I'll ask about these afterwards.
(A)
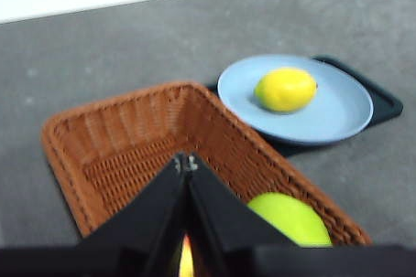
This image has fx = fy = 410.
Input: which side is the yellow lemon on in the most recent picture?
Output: Right.
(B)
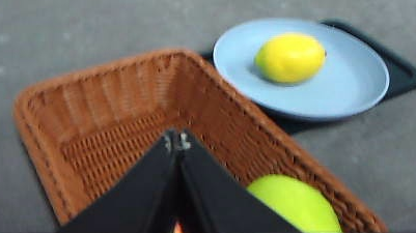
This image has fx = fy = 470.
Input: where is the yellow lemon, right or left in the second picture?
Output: Right.
